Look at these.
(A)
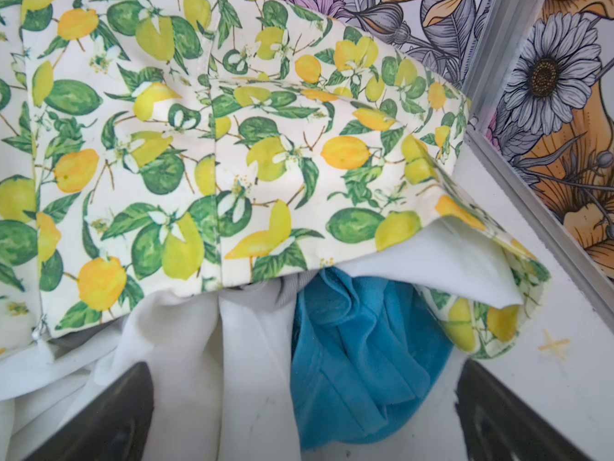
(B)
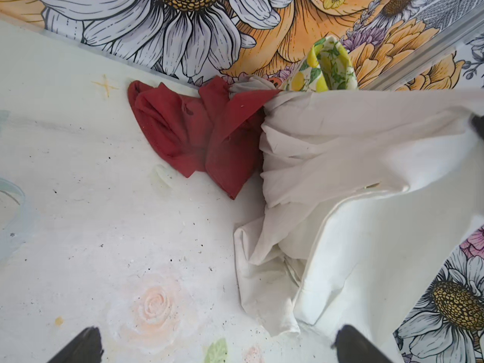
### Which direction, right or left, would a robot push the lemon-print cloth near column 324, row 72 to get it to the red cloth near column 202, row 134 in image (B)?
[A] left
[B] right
[A]

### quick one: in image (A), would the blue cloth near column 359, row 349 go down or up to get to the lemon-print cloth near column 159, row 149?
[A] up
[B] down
[A]

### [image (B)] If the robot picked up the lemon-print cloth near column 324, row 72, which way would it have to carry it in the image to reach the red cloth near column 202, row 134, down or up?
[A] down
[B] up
[A]

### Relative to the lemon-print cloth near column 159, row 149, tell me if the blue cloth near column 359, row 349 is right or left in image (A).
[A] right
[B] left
[A]

